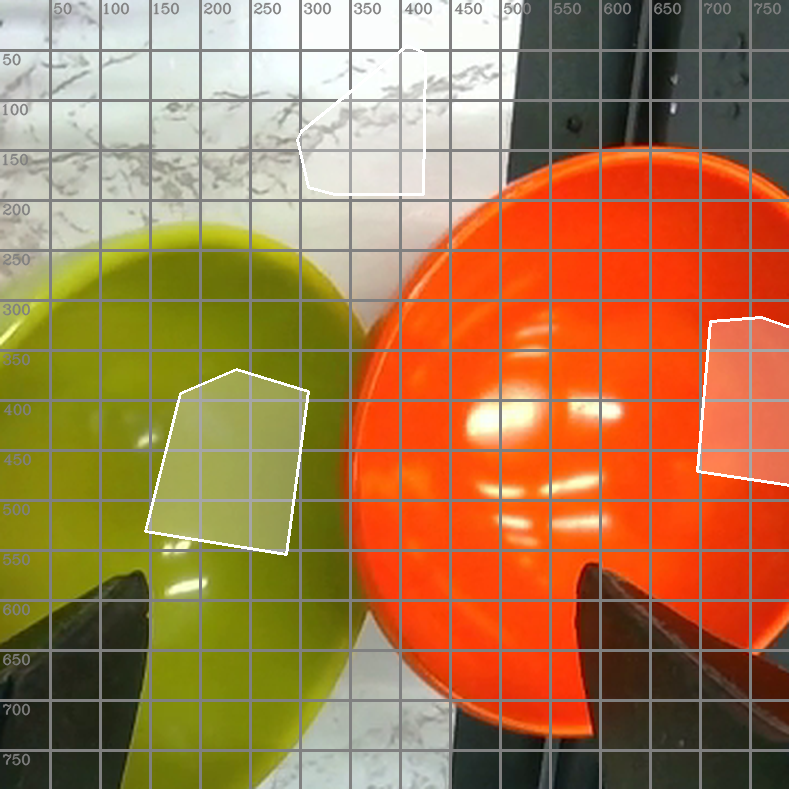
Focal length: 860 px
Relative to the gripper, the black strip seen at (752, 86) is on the right.
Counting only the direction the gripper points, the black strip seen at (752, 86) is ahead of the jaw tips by 11 centimeters.
